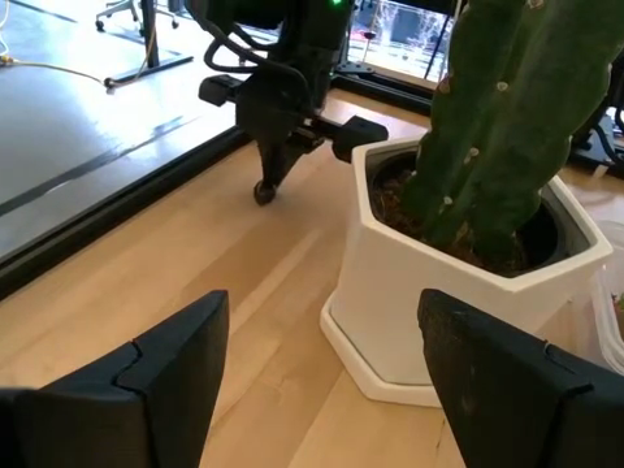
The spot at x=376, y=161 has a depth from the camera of 267 mm.
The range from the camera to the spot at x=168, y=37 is 2879 mm.
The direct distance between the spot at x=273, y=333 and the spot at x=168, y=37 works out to 3104 mm.
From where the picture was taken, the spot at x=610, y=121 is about 642 mm away.
